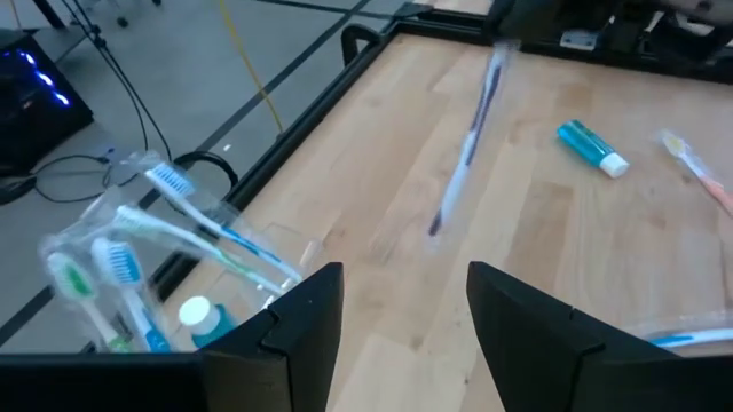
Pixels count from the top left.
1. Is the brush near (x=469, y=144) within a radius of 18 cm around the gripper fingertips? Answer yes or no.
no
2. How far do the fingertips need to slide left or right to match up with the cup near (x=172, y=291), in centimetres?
left: 21.5 cm
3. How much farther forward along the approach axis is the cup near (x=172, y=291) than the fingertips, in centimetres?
23.2 cm
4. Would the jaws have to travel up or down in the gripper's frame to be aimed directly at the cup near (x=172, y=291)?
down
